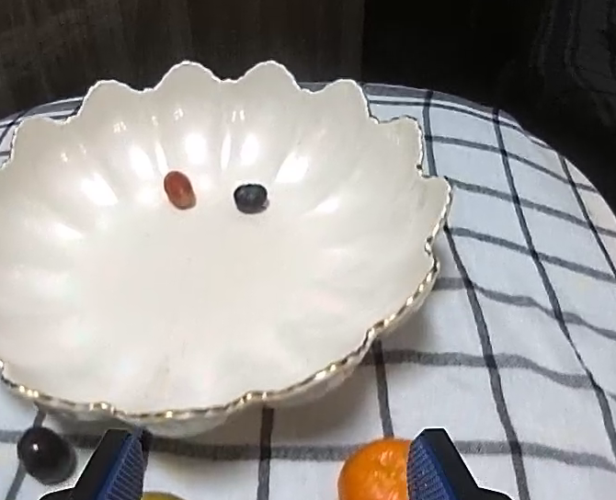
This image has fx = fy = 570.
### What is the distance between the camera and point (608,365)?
That's 27.7 centimeters.

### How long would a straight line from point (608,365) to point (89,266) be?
Around 31.1 centimeters, point to point.

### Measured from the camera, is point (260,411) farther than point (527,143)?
no

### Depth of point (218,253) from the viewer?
Estimated at 34.4 centimeters.

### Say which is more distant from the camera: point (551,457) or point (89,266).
My answer is point (89,266).

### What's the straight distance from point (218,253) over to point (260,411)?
About 11.0 centimeters apart.

